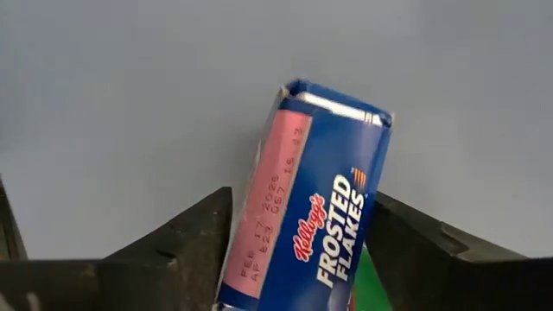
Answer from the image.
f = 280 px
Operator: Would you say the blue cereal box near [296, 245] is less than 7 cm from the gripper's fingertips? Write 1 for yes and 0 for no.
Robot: 1
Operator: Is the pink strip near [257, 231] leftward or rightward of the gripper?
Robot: Going by the photo, left.
